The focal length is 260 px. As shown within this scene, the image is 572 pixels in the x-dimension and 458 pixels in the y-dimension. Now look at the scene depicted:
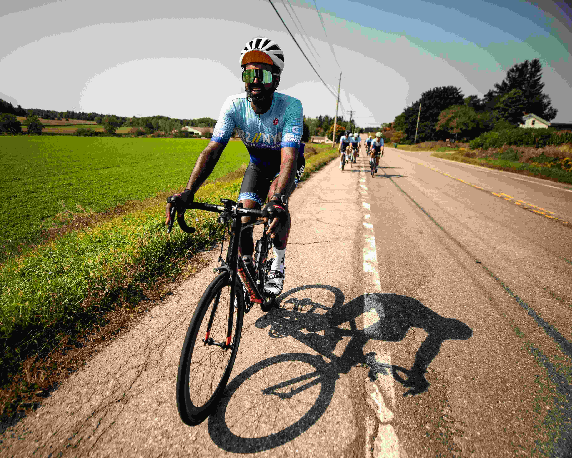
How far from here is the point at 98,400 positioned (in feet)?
5.74

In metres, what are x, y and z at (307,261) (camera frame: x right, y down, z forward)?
(0.32, 0.48, 3.90)

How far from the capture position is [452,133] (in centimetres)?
5522

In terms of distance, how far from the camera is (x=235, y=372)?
2.04 meters

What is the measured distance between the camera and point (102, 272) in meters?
2.85

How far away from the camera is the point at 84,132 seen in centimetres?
7544

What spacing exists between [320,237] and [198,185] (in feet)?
10.3

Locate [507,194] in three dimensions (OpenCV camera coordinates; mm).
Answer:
(7878, -1232, 9305)

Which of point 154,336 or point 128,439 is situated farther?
point 154,336

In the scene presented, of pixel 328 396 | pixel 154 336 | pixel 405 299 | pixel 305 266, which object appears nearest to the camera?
pixel 328 396

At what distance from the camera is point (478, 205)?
25.2ft

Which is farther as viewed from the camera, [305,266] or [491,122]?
[491,122]

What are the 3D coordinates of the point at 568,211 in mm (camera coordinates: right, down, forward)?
(7855, -494, 7273)

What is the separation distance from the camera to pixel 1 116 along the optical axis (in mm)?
60031

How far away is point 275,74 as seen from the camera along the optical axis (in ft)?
7.45

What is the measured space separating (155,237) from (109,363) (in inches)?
79.2

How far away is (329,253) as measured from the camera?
4195 millimetres

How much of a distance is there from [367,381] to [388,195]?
7.60 metres

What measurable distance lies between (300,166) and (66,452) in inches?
109

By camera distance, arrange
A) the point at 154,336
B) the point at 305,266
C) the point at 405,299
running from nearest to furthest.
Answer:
the point at 154,336, the point at 405,299, the point at 305,266

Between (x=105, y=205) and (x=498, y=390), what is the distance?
12767 mm

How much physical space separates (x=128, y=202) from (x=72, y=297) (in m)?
7.64

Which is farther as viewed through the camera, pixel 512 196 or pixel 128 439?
pixel 512 196
